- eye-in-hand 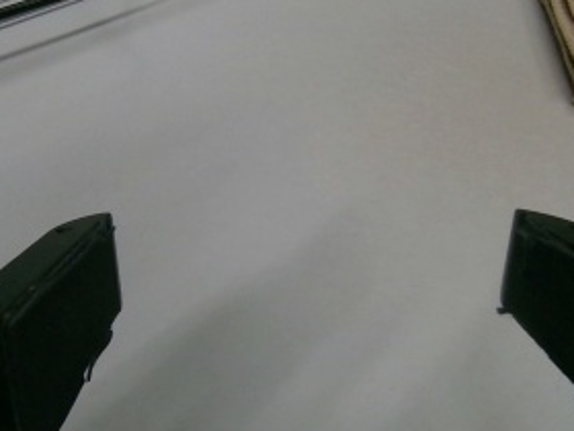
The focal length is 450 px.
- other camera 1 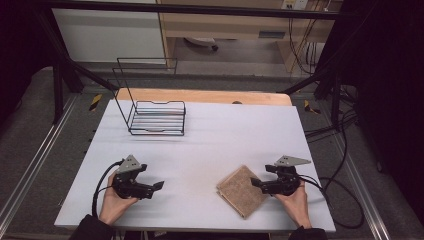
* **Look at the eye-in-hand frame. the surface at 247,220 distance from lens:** 6.3 inches
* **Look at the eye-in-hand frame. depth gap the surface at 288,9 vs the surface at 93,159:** 2.8 inches
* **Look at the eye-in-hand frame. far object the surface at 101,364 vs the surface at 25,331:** the surface at 101,364
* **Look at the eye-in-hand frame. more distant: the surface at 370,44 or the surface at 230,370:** the surface at 370,44
